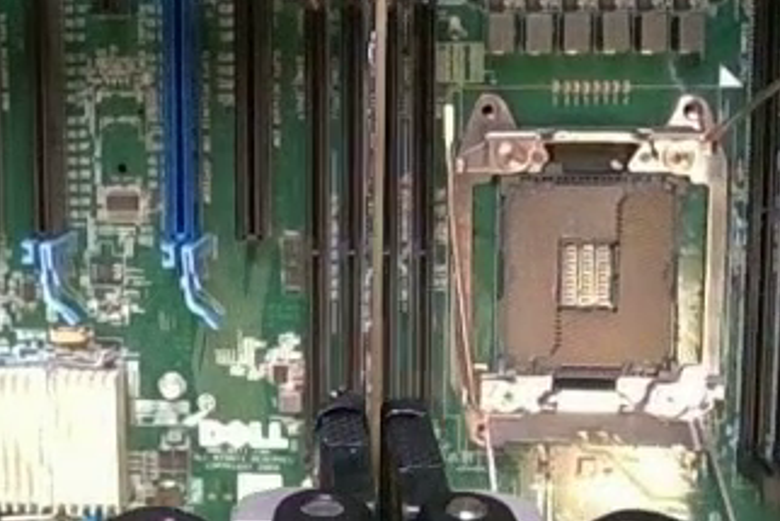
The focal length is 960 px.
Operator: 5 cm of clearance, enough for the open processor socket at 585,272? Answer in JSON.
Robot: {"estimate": false}
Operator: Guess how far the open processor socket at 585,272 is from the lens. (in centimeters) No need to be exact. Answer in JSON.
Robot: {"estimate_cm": 27}
